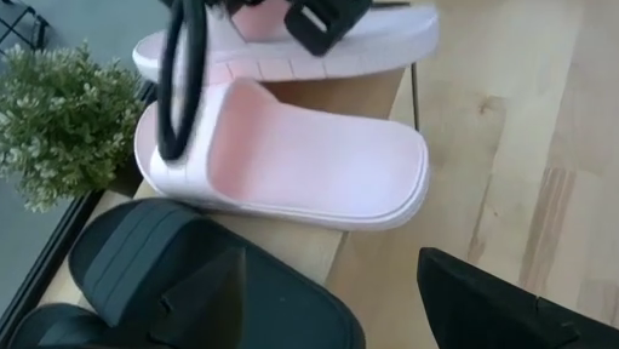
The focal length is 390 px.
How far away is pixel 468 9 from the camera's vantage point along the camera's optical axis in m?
0.52

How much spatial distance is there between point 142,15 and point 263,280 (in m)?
2.47

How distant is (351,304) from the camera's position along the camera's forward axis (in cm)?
39.0

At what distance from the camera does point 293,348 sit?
0.610 feet

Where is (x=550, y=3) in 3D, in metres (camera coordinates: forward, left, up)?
(0.491, -0.292, 0.207)

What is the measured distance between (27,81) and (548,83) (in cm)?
55.7

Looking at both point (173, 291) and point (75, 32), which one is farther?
point (75, 32)

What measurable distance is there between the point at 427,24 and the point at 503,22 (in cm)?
33.0

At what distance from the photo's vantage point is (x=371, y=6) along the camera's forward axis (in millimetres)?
242

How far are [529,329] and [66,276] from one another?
58.4cm

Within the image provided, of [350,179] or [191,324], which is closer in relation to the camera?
[191,324]

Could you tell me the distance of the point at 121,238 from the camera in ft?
0.77

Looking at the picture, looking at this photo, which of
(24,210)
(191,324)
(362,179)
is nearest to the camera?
(191,324)

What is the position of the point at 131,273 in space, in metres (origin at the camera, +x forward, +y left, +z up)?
(0.216, 0.101, -0.056)

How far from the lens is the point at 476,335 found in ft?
0.26

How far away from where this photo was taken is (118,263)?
0.733 ft

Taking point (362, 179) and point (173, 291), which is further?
point (362, 179)

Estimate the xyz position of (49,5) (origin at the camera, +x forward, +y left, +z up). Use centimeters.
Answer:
(261.5, 175.8, 114.0)

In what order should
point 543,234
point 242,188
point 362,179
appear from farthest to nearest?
point 543,234
point 242,188
point 362,179

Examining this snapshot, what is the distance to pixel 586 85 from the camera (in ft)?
1.41

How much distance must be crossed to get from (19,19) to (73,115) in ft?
9.05

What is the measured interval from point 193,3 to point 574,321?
0.20 m

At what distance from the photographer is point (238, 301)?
9.1 centimetres
